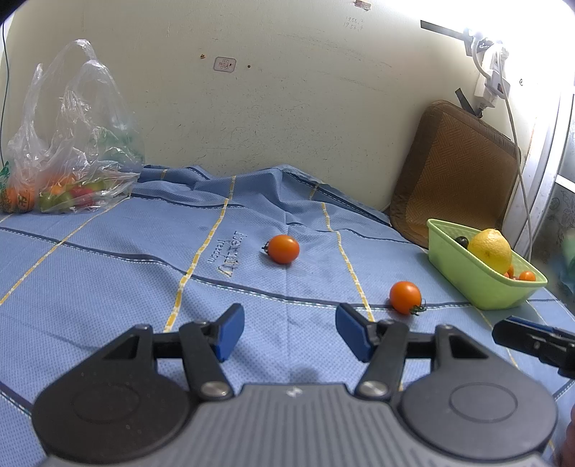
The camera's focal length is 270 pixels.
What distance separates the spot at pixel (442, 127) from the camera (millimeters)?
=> 413 mm
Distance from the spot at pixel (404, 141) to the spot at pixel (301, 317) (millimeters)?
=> 408 mm
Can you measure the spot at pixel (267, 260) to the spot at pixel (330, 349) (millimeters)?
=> 116 mm
